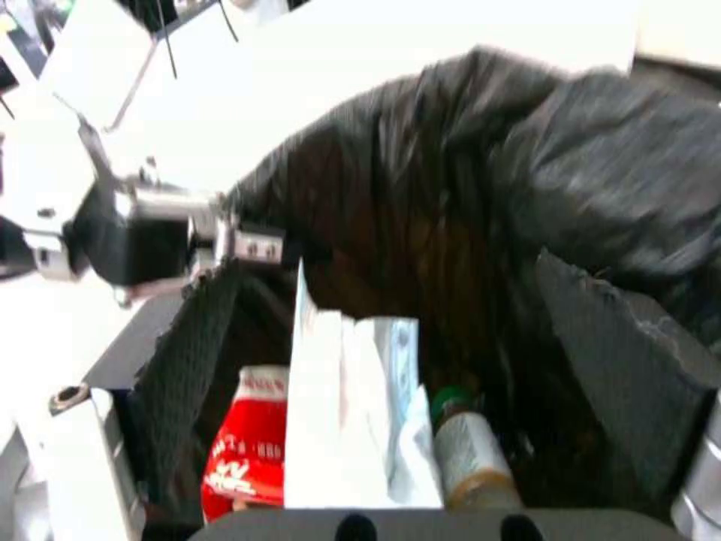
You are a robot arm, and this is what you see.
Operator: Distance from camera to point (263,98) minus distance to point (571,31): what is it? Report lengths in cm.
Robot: Roughly -23.3 cm
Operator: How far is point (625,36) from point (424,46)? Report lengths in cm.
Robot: Roughly 57.5 cm
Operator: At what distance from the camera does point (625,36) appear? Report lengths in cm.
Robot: Roughly 86.4 cm
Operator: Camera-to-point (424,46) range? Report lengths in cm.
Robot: Roughly 64.7 cm
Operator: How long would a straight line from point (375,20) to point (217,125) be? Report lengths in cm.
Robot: Roughly 28.2 cm
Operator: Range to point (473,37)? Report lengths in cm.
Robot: Roughly 67.7 cm
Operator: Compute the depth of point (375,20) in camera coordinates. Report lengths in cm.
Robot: Roughly 59.3 cm
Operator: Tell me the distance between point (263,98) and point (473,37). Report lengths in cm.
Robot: Roughly 40.0 cm
